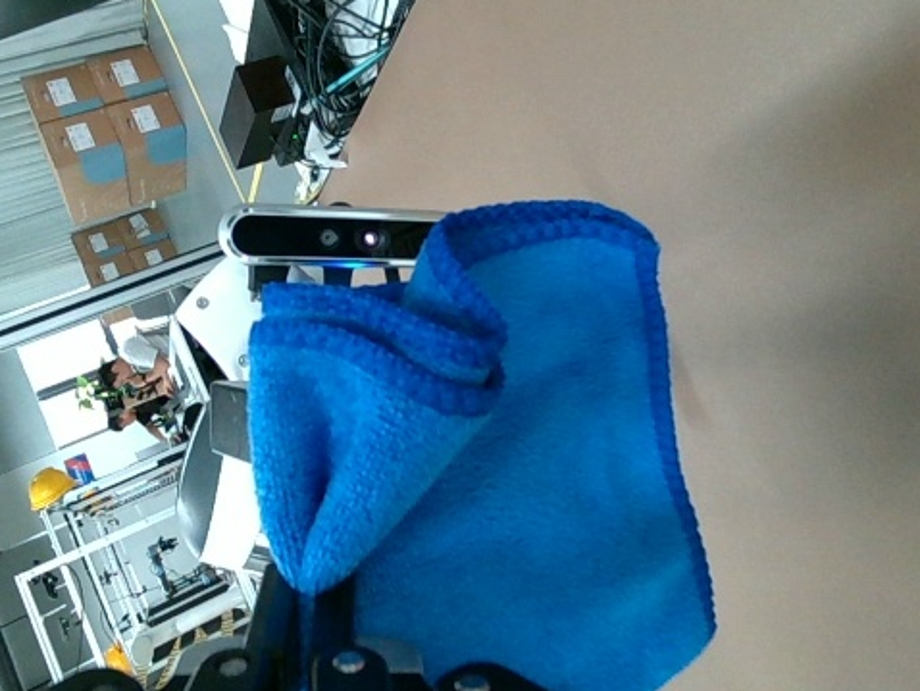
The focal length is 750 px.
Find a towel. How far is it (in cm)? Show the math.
Pixel: (466, 455)
Endpoints: (261, 509), (675, 444)
Apparent size = √((675 − 261)² + (509 − 444)²) = 419 px
True size ≈ 9.7 cm
Depth = focal length × true size ÷ apparent size = 750 × 9.7 ÷ 419 = 17.4 cm
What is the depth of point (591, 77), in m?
0.627
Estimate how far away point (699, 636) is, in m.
0.177
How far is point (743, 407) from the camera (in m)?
0.600
